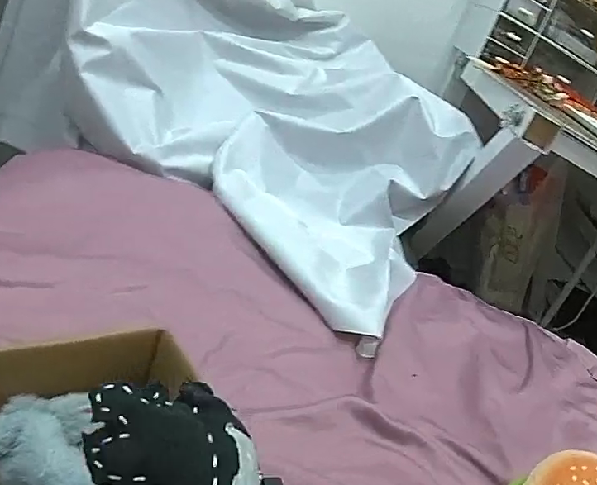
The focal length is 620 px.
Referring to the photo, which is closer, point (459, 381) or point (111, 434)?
point (111, 434)

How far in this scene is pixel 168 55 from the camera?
2.342 ft

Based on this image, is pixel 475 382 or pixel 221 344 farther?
pixel 475 382

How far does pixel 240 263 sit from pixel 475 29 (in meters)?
0.636

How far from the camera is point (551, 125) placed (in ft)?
2.101

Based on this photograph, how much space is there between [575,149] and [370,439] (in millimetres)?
436

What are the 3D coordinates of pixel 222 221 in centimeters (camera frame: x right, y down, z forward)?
(-7.5, -2.2, 61.0)

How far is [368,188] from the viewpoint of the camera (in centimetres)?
77.2

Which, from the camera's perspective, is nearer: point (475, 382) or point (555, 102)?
point (475, 382)

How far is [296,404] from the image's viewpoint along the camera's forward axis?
0.436 m

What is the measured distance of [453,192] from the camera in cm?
79.2

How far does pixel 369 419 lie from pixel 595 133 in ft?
1.860

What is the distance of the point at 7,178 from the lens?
0.556 meters

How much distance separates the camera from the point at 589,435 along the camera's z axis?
559mm

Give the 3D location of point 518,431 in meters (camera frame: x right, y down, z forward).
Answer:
(0.199, 0.159, 0.503)

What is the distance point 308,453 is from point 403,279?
27.5cm

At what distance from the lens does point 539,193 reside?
988mm

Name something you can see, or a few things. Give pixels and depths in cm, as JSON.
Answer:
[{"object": "crumpled white sheet", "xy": [226, 100], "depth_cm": 75.8}, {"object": "grey plush", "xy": [32, 463], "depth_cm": 24.4}, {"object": "pink bed", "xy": [433, 389], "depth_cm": 51.9}]
